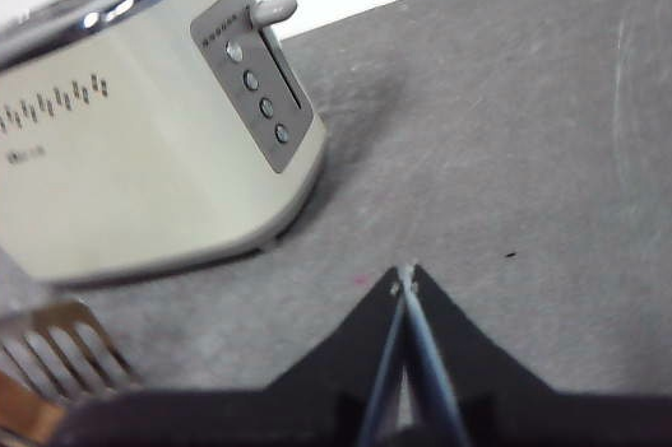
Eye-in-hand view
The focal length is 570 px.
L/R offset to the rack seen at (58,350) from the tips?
8.2 inches left, more or less.

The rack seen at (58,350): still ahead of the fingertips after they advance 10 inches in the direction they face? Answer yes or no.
No

